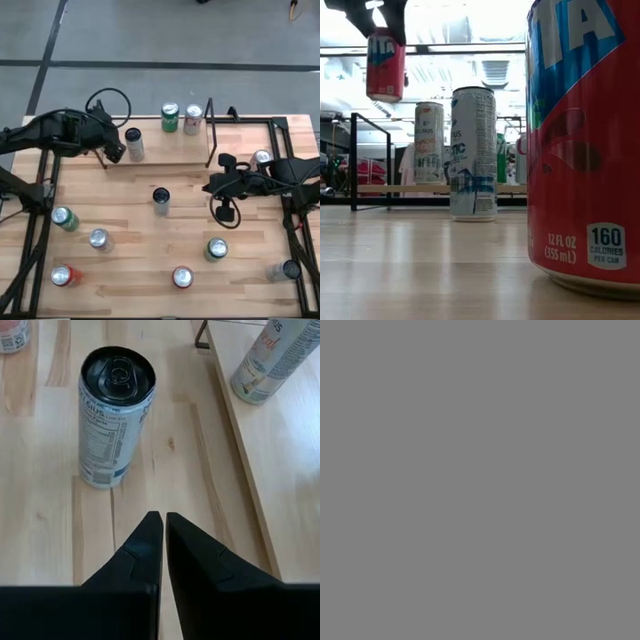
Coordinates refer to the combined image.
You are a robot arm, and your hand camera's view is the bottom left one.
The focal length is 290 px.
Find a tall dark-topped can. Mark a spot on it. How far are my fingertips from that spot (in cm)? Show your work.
Where the fingertips would meet: at (170, 527), depth ≈ 10.9 cm
Tall dark-topped can: at (115, 427), depth ≈ 21.9 cm
Ahead = object depth - fingertip depth = 21.9 - 10.9 = 11.0 cm
Right of the fingertips ≈ -3.1 cm
Down from the fingertips ≈ -5.7 cm
Total distance = √(ahead² + right² + down²) = √(11.0² + (-3.1)² + (-5.7)²) = 12.8 cm
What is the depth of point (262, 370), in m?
0.328
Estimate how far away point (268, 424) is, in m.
0.365
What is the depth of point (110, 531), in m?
0.317
